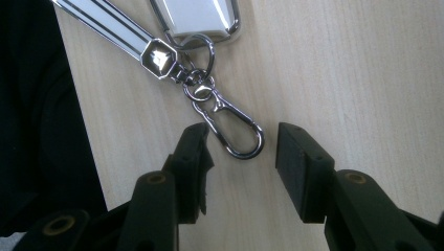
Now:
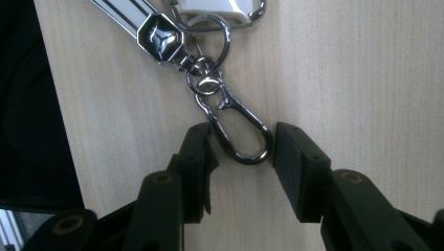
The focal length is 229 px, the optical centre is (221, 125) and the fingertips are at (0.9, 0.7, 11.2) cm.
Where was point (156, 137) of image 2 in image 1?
[164, 143]
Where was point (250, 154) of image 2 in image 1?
[246, 150]
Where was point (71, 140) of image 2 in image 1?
[95, 153]
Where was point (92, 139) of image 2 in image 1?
[112, 150]
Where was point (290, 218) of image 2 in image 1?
[293, 218]
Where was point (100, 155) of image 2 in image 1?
[118, 164]
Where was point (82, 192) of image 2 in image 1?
[105, 199]
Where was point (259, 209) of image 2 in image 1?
[261, 209]
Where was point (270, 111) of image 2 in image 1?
[259, 110]
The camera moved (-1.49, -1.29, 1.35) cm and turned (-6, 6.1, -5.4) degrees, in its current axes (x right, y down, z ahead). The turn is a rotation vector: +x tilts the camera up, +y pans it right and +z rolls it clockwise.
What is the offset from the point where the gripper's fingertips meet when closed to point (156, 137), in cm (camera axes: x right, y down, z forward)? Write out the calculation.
Match in image 1: (164, 143)
Lens distortion: small
Without the rotation = (164, 143) rotated by (6, -6.1, 5.4) degrees = (137, 112)
Shift in y = 112 - 137 = -25 px
Pixels from centre = 112 - 125 = -13 px
Depth = (focal length * move down - pixels from centre * move ahead) / shift = (229 * (-1.29) - (-13) * 1.35) / (-25) = (-295.41 - (-17.55)) / (-25) = -277.86 / (-25) = 11.1 cm
Right of the camera = (x - centre x) * depth / focal length = (156 - 221) * 11.1 / 229 = -3.2 cm
Down from the camera = (y - centre y) * depth / focal length = (137 - 125) * 11.1 / 229 = 0.6 cm
Offset = (right, down, depth) - fingertips = (-3.2, 0.6, 11.1) - (0.9, 0.7, 11.2) = (-4.1, -0.1, -0.1) cm
Between the fingers? maybe
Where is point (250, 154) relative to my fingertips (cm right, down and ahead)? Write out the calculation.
Match in image 1: (246, 150)
Lens distortion: small
Without the rotation = (246, 150) rotated by (6, -6.1, 5.4) degrees = (220, 127)
Shift in x = 220 - 250 = -30 px
Pixels from centre = 220 - 221 = -1 px
Depth = (focal length * move right - pixels from centre * move ahead) / shift = (229 * (-1.49) - (-1) * 1.35) / (-30) = (-341.21 - (-1.35)) / (-30) = -339.86 / (-30) = 11.3 cm
Right of the camera = (x - centre x) * depth / focal length = (250 - 221) * 11.3 / 229 = 1.4 cm
Down from the camera = (y - centre y) * depth / focal length = (154 - 125) * 11.3 / 229 = 1.4 cm
Offset = (right, down, depth) - fingertips = (1.4, 1.4, 11.3) - (0.9, 0.7, 11.2) = (0.5, 0.7, 0.1) cm
Between the fingers? yes
